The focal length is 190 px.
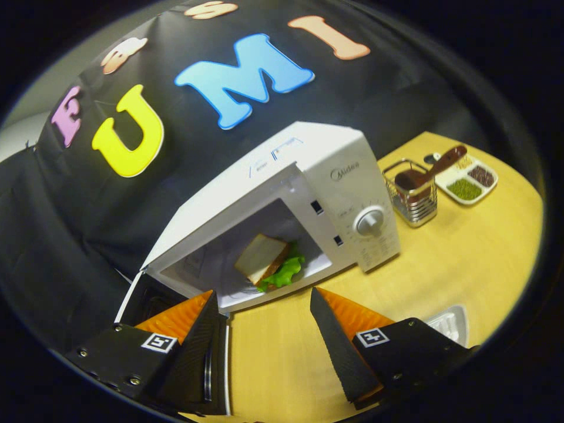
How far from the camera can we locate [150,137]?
0.410 m

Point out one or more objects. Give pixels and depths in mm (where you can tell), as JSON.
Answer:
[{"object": "white microwave", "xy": [330, 171], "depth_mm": 179}, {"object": "brown-handled utensil", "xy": [446, 161]}, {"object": "divided white dish", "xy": [465, 179]}]

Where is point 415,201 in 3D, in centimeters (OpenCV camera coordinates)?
(24.5, -2.1, 27.8)

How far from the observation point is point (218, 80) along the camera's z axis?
1.240 ft

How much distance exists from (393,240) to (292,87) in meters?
0.487

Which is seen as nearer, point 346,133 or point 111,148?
point 346,133

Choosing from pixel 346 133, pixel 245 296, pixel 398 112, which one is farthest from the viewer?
pixel 398 112

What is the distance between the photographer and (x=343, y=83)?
406 mm

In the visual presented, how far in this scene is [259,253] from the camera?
1.281ft

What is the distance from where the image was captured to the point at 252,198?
212 mm

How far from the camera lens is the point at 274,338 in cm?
28.1

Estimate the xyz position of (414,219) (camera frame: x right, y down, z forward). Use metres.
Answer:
(0.254, 0.015, 0.290)

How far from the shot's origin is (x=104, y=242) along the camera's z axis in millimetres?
435

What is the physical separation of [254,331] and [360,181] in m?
0.372

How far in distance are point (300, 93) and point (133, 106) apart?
51.6 centimetres

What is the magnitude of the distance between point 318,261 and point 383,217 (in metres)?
0.164

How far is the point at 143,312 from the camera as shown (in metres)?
0.200

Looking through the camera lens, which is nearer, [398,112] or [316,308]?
[316,308]
